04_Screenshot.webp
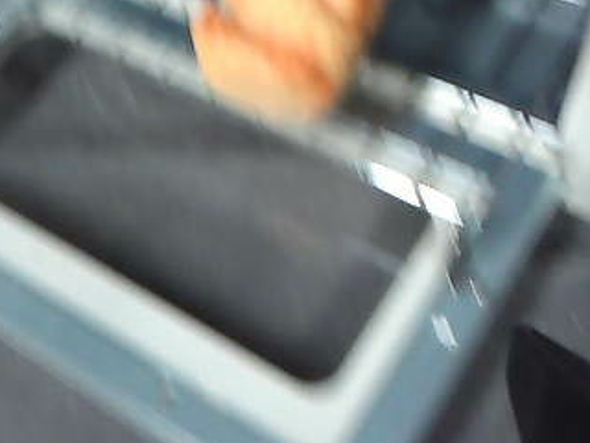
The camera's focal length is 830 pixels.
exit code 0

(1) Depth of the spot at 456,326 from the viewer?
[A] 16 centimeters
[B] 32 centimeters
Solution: [B] 32 centimeters
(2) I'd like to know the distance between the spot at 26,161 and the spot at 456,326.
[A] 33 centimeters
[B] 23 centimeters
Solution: [B] 23 centimeters
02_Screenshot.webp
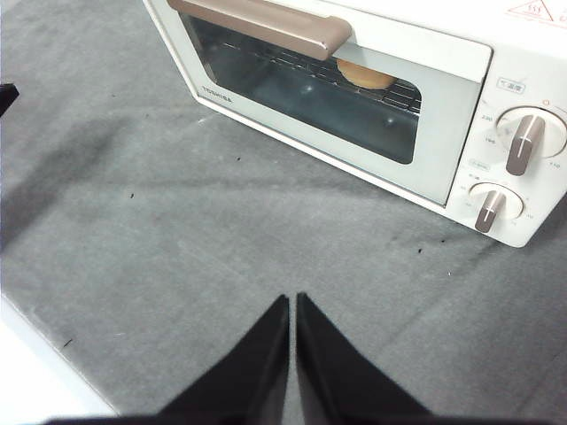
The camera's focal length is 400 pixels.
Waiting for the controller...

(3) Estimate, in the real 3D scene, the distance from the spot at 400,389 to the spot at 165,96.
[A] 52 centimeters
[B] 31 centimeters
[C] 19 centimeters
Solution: [A] 52 centimeters
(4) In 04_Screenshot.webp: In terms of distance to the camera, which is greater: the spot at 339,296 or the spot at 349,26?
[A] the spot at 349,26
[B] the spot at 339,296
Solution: [B] the spot at 339,296
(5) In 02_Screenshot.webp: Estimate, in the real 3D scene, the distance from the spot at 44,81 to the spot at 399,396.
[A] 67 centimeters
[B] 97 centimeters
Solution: [A] 67 centimeters
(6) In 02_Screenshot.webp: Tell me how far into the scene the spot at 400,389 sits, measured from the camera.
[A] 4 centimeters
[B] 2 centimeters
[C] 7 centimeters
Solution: [C] 7 centimeters
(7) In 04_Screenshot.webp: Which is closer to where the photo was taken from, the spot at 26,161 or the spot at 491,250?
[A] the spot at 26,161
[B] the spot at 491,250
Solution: [B] the spot at 491,250
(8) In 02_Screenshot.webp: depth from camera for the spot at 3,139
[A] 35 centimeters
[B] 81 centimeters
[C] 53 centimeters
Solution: [C] 53 centimeters
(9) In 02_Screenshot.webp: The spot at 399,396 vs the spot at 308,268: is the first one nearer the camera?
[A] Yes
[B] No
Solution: [A] Yes
